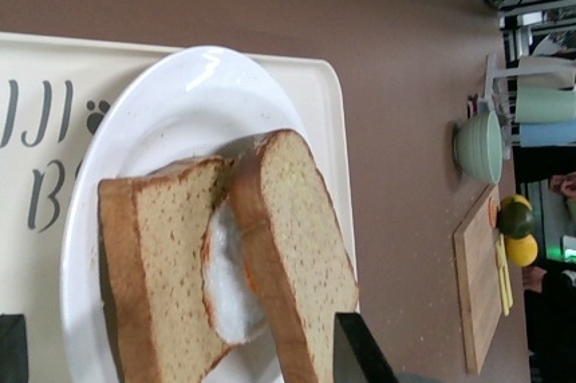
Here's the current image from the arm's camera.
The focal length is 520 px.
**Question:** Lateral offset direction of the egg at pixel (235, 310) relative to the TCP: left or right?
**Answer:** Easy: right.

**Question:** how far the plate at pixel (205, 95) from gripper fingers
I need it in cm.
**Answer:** 15.7 centimetres.

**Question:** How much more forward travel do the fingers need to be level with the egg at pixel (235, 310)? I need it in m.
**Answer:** The egg at pixel (235, 310): 0.119 metres.

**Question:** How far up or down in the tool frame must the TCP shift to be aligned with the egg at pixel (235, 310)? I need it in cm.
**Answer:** The up/down offset of the egg at pixel (235, 310) from the tool axis, in the gripper frame, is 4.9 centimetres down.

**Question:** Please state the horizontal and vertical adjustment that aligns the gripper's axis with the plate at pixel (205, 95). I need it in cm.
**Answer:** You'd move 0.5 centimetres to the right and 6.8 centimetres up.

